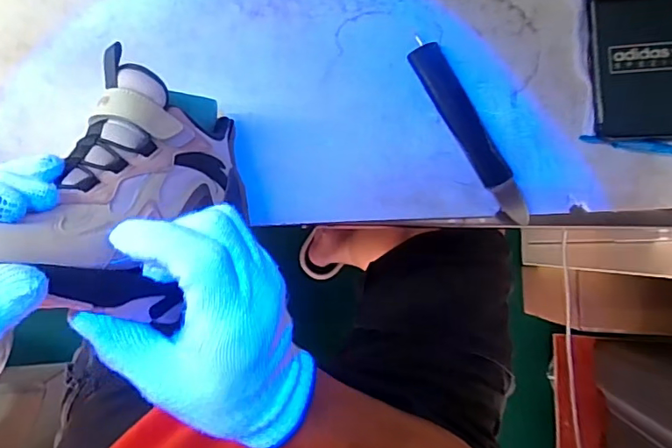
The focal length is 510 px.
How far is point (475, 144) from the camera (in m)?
0.416
